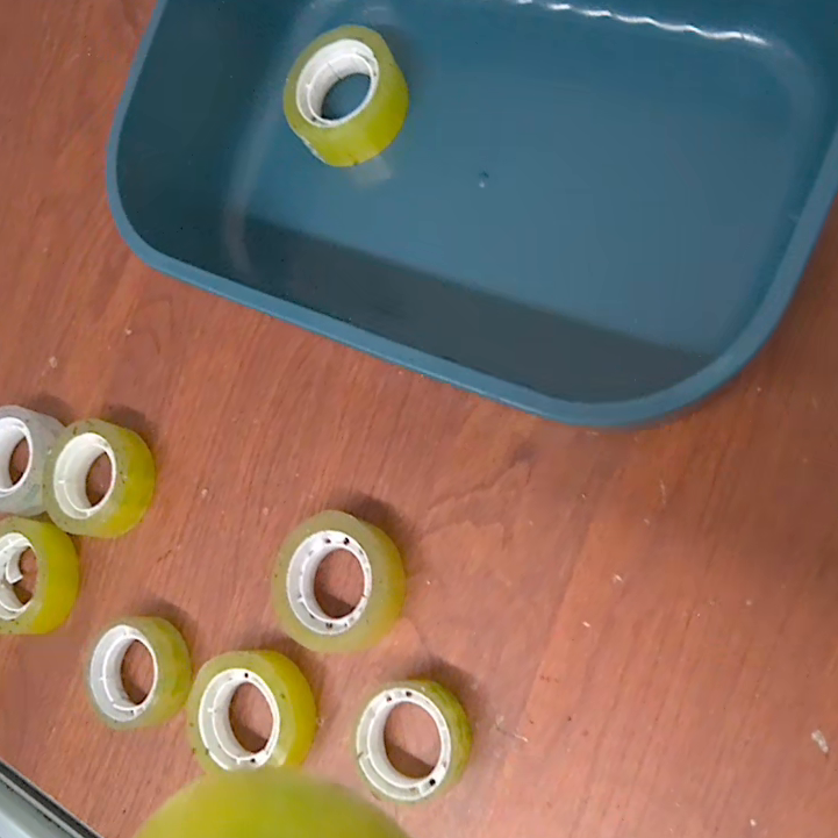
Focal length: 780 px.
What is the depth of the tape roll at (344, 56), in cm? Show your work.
Actual span: about 5.1 cm
Opposite edges: (316, 39), (375, 156)
Span in the image = sqrt((375 - 316)^2 + (156 - 39)^2) = 131 px
Distance = focal length * actual span / span in the image = 780 * 5.1 / 131 = 30.4 cm
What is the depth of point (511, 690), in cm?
27.7
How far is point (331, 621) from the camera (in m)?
0.293
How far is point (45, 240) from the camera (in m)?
0.388
